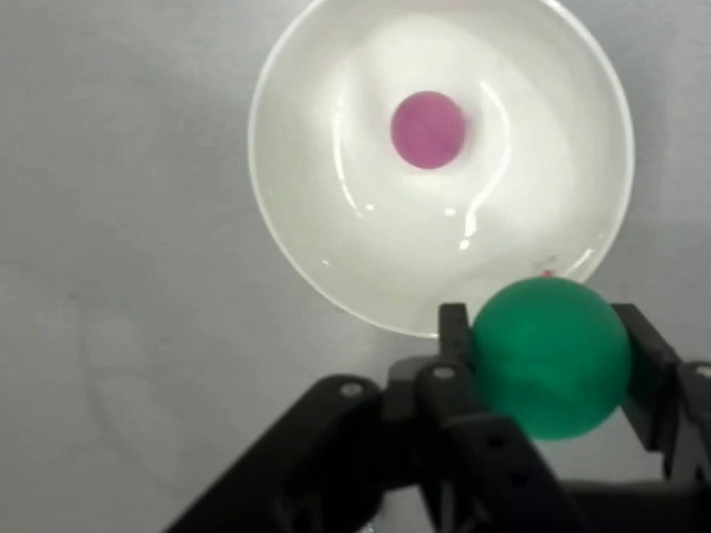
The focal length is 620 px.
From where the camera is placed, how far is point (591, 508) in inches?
3.50

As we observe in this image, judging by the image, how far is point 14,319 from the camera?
486 millimetres

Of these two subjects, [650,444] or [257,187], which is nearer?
[650,444]

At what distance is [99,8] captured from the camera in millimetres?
373

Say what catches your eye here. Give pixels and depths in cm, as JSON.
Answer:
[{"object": "green ball", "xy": [552, 358], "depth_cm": 13.8}, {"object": "pink ball", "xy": [429, 129], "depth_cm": 31.1}, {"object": "white bowl", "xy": [331, 168], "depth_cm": 34.2}]

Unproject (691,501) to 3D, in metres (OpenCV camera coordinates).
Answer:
(0.050, 0.035, 0.089)

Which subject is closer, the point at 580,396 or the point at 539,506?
the point at 539,506

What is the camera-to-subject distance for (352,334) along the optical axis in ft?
1.39

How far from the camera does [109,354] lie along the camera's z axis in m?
0.48

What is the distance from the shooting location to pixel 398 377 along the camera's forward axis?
133 millimetres

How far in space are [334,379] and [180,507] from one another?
46.8cm

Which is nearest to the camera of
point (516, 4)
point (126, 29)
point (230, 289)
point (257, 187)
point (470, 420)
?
point (470, 420)

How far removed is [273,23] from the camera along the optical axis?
35.1 centimetres

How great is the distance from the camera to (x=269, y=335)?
439 millimetres

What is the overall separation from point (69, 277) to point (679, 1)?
41.7 centimetres

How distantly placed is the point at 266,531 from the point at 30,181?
40.9 centimetres

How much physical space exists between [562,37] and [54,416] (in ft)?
1.54

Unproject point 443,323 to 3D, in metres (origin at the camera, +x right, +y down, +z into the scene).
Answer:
(0.022, 0.014, 0.151)
